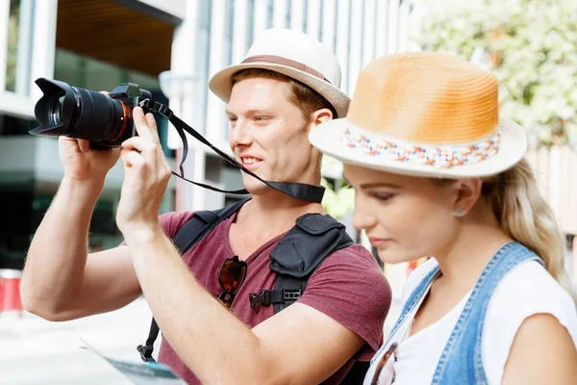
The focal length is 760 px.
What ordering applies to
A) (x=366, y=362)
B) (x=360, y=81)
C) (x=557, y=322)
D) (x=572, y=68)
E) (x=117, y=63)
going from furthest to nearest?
(x=117, y=63), (x=572, y=68), (x=366, y=362), (x=360, y=81), (x=557, y=322)

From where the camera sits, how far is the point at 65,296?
2.03m

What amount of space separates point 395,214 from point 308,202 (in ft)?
2.30

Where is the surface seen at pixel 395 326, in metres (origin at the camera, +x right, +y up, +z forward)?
(0.24, -0.30, 1.70)

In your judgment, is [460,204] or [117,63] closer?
[460,204]

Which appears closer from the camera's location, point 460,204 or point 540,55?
point 460,204

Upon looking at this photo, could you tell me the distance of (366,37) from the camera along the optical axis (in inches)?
909

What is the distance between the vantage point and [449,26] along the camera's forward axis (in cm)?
1573

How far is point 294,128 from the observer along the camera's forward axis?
207 cm

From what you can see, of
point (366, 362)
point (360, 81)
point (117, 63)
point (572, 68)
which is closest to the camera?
point (360, 81)

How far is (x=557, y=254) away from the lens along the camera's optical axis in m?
1.46

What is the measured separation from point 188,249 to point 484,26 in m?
14.3

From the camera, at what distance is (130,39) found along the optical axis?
56.0 ft

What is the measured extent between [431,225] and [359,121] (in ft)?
0.81

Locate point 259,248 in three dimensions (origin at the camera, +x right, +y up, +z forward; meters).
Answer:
(-0.08, -0.15, 2.01)

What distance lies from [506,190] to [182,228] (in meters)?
1.00

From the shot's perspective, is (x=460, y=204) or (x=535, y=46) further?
(x=535, y=46)

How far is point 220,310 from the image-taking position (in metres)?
1.56

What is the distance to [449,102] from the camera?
55.6 inches

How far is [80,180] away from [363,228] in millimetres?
866

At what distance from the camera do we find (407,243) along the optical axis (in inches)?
57.7

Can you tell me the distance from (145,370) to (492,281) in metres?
0.78

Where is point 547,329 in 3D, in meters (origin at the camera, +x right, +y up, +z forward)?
(0.43, -0.23, 1.26)
